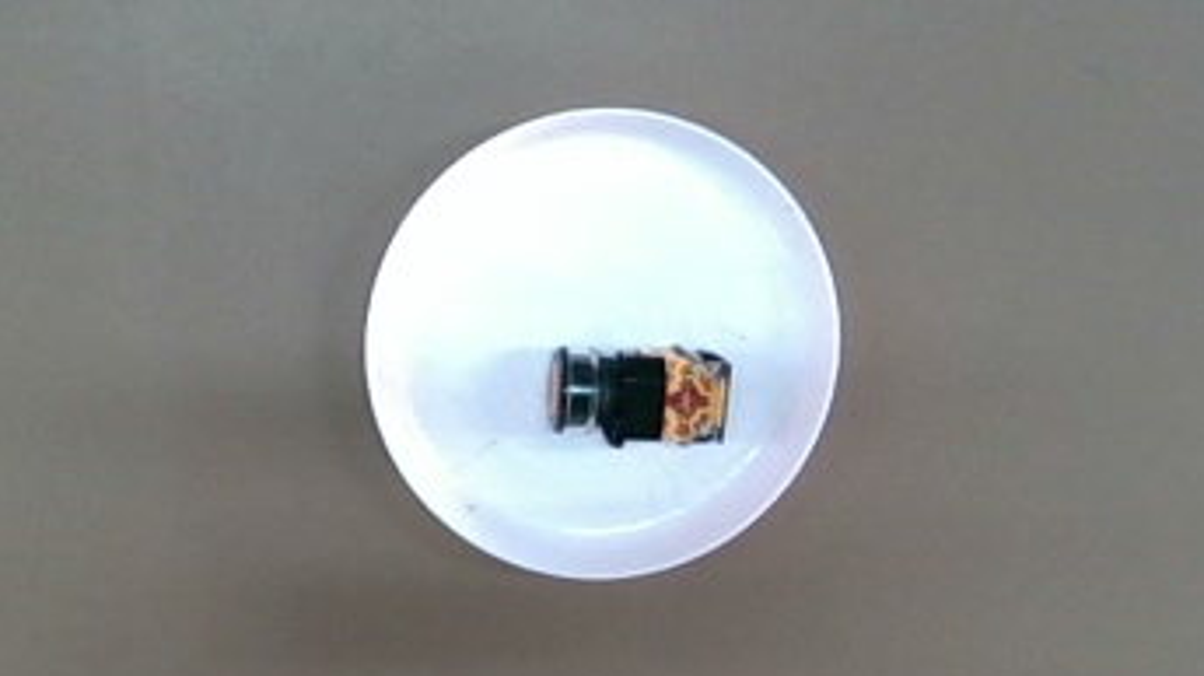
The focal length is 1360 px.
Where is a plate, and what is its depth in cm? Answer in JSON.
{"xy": [607, 225], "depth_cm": 53.1}
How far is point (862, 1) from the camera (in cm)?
51.7
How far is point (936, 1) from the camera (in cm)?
51.8
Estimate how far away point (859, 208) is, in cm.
53.4
